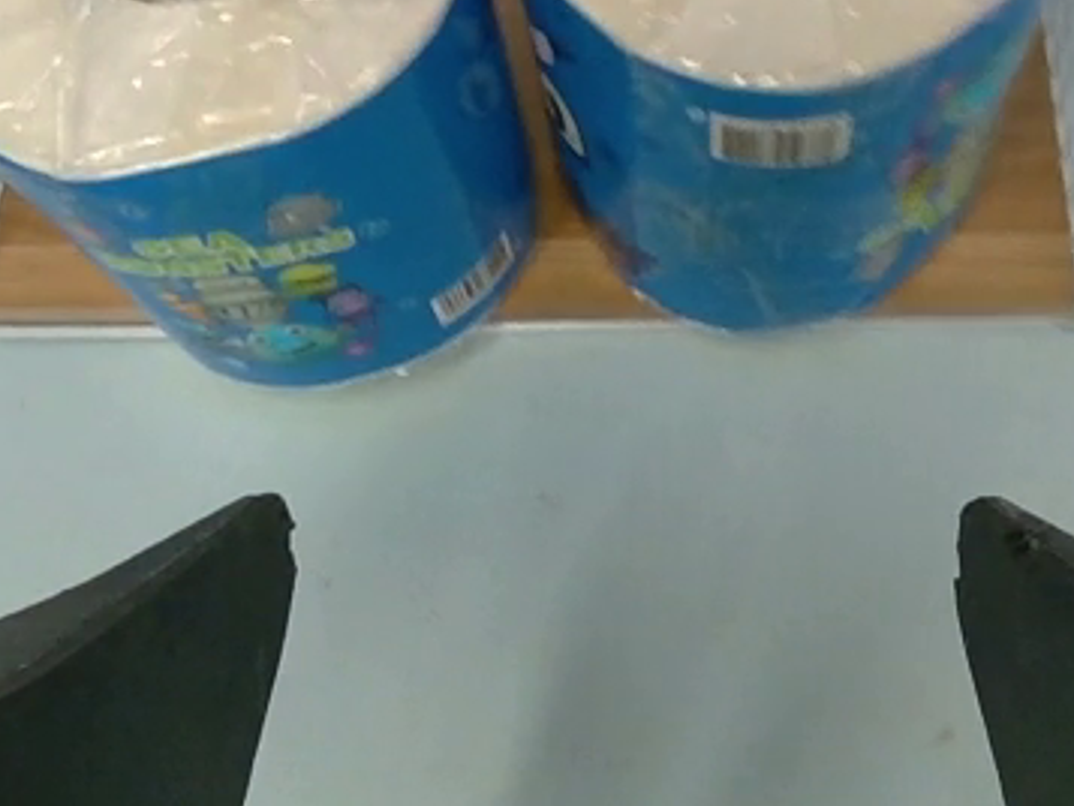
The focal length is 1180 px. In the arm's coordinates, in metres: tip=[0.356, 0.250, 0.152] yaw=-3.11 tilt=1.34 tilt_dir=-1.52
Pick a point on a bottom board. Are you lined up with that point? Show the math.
Bottom board: at (1006, 263)
Spot straight below the gripper: (681, 720)
Offset right in the picture ~ 0.085 m
Offset up in the picture ~ 0.109 m
Picture right, in the arm's axes = (cos(yaw), sin(yaw)) = (cos(-3.11), sin(-3.11)) = (-1.000, -0.032)
Picture up, in the arm's axes = (-sin(yaw), cos(yaw)) = (0.032, -1.000)
Move = offset right * picture right + offset up * picture up = 0.085 * (-1.000, -0.032) + 0.109 * (0.032, -1.000) = (-0.082, -0.112) m
New position = tip + move = (0.356, 0.250) + (-0.082, -0.112) = (0.274, 0.138) m
Distance to move = sqrt((-0.082)**2 + (-0.112)**2) = 0.139 m
Lined up (within 0.02 m)? 0.139 >= 0.02, so no
